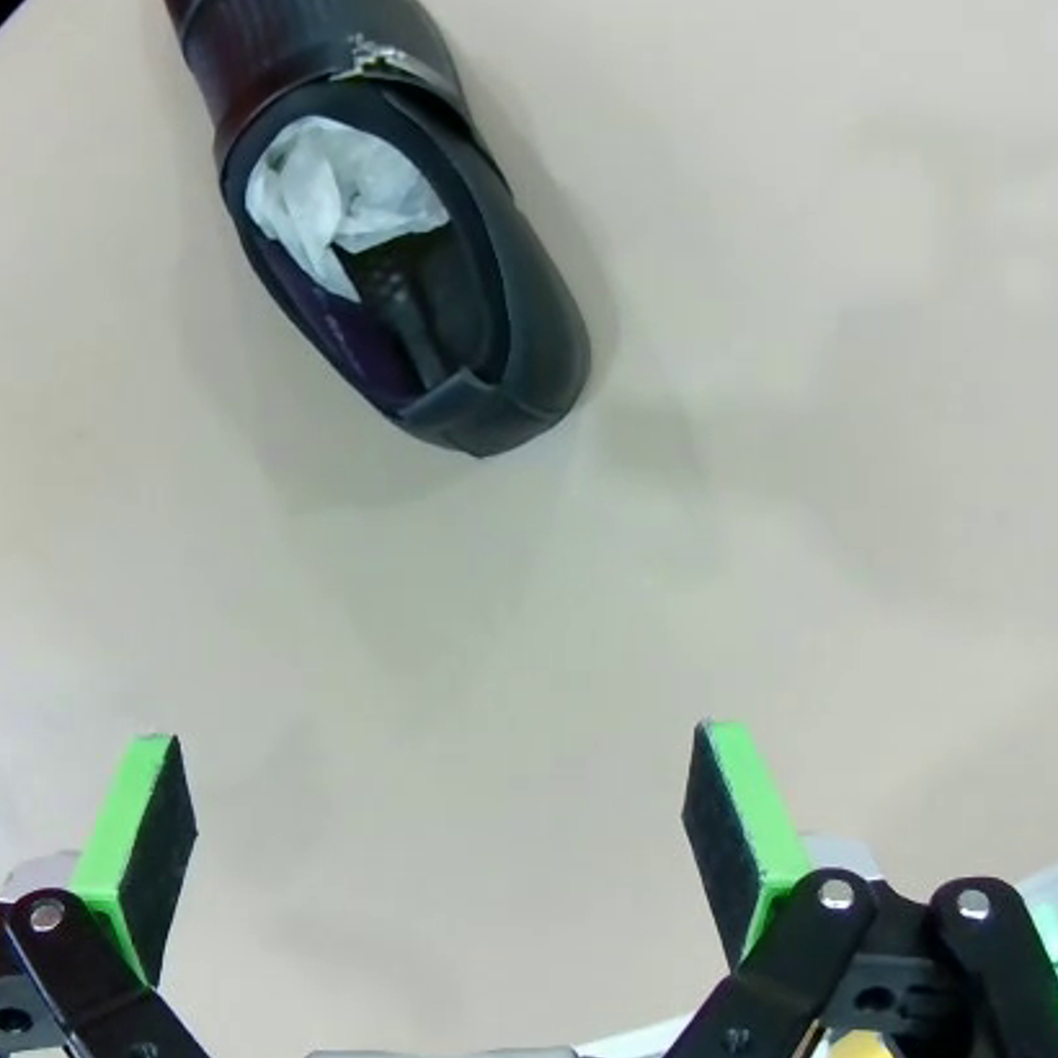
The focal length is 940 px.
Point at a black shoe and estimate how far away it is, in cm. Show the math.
Position in the image: (434, 298)
Opposite edges: (238, 229), (469, 114)
Span in the image = √((469 − 238)² + (229 − 114)²) = 258 px
Actual span ≈ 8.6 cm
Depth = focal length × actual span / span in the image = 940 × 8.6 / 258 = 31.3 cm
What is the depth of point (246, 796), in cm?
43.9
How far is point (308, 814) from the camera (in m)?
0.428
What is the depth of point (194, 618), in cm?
43.2
